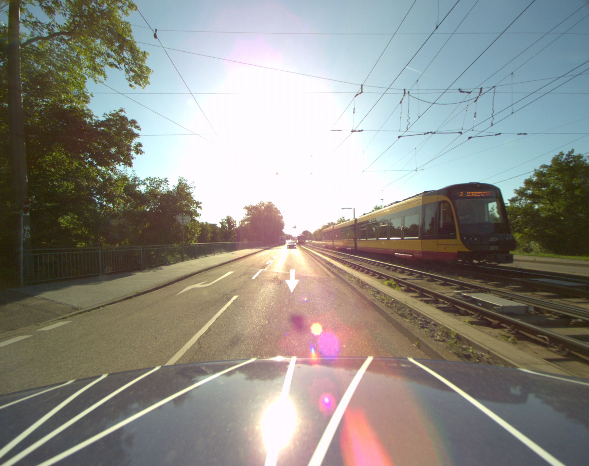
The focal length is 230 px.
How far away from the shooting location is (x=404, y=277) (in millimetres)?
8957

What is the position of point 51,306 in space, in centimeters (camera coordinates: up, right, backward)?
(-201, -667, -610)

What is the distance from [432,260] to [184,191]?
733 inches

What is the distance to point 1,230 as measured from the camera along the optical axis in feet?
28.2

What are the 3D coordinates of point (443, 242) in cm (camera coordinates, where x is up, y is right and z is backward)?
(-39, 579, -879)

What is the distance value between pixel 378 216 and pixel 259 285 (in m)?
10.6

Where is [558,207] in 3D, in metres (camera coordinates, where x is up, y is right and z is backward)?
(2.16, 22.86, -19.74)

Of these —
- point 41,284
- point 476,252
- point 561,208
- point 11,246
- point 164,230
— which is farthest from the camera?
point 561,208

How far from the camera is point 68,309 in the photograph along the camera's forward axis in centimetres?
593

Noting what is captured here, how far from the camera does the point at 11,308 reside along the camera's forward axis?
19.5ft

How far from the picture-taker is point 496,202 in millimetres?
9205

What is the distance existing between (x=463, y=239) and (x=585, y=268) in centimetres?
799

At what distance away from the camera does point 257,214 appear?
247ft

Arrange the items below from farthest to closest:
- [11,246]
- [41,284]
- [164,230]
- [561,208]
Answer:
1. [561,208]
2. [164,230]
3. [11,246]
4. [41,284]

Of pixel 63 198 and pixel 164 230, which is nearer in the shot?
pixel 63 198

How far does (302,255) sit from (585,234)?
22.4 meters

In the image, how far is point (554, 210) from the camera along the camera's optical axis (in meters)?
20.3

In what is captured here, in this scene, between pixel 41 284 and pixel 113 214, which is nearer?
pixel 41 284

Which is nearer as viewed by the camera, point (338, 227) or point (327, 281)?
point (327, 281)

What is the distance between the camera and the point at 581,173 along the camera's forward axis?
19914 millimetres

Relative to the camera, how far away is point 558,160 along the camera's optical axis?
2210cm

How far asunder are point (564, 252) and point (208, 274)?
28.5 metres

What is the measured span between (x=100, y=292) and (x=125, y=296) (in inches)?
51.5
